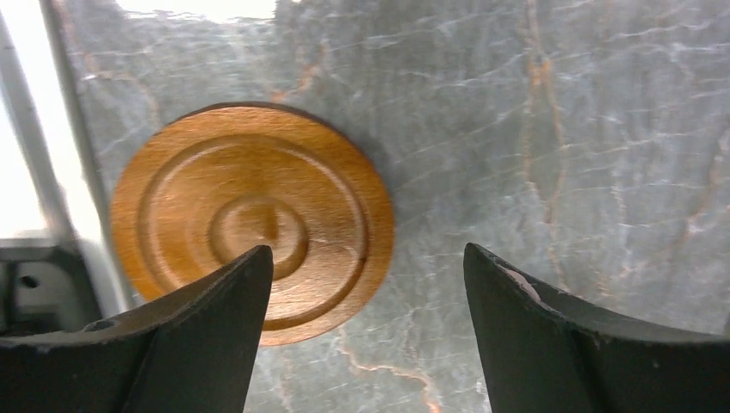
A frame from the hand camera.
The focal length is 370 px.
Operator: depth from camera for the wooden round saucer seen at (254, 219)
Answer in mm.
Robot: 147 mm.
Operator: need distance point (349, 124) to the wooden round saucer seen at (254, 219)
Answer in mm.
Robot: 53 mm.
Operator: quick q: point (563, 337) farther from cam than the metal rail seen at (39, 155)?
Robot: No.
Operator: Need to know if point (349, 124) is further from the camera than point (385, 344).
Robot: No.
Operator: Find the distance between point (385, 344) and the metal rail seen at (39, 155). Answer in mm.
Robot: 168 mm.
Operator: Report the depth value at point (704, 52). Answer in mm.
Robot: 148 mm.
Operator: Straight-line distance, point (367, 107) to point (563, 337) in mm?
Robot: 101 mm.
